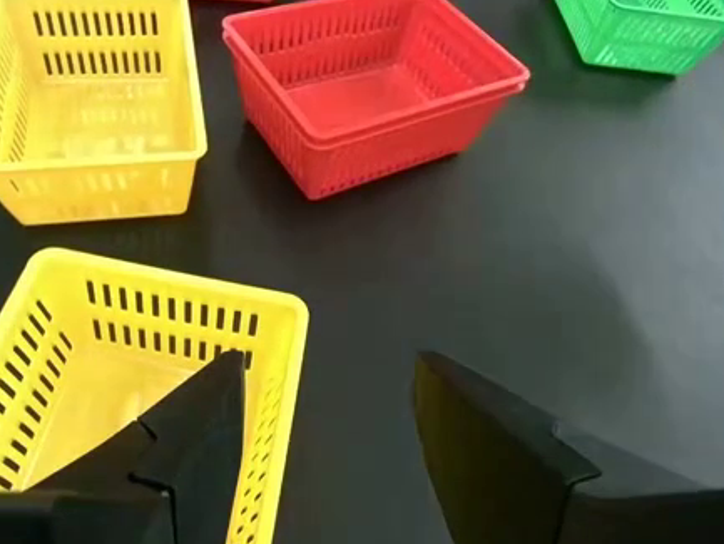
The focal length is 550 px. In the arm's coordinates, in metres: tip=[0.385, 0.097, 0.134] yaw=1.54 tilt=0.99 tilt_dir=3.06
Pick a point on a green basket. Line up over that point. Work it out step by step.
Green basket: pixel (649, 30)
Spot straight below the gripper: (295, 538)
Error right in the picture ≈ 0.262 m
Error up in the picture ≈ 0.345 m
Picture right, in the arm's axes = (cos(yaw), sin(yaw)) = (cos(1.54), sin(1.54)) = (0.031, 1.000)
Picture up, in the arm's axes = (-sin(yaw), cos(yaw)) = (-1.000, 0.031)
Move = error right × picture right + error up × picture up = 0.262 × (0.031, 1.000) + 0.345 × (-1.000, 0.031) = (-0.337, 0.273) m
New position = tip + move = (0.385, 0.097) + (-0.337, 0.273) = (0.048, 0.370) m
Distance to move = √((-0.337)² + 0.273²) = 0.434 m
Already lined up (within 0.02 m)? 0.434 ≥ 0.02, so no
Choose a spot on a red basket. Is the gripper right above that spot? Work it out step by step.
Red basket: pixel (378, 81)
Spot straight below the gripper: (295, 538)
Error right in the picture ≈ 0.059 m
Error up in the picture ≈ 0.303 m
Picture right, in the arm's axes = (cos(yaw), sin(yaw)) = (cos(1.54), sin(1.54)) = (0.031, 1.000)
Picture up, in the arm's axes = (-sin(yaw), cos(yaw)) = (-1.000, 0.031)
Move = error right × picture right + error up × picture up = 0.059 × (0.031, 1.000) + 0.303 × (-1.000, 0.031) = (-0.301, 0.068) m
New position = tip + move = (0.385, 0.097) + (-0.301, 0.068) = (0.084, 0.165) m
Distance to move = √((-0.301)² + 0.068²) = 0.309 m
Lined up (within 0.02 m)? 0.309 ≥ 0.02, so no
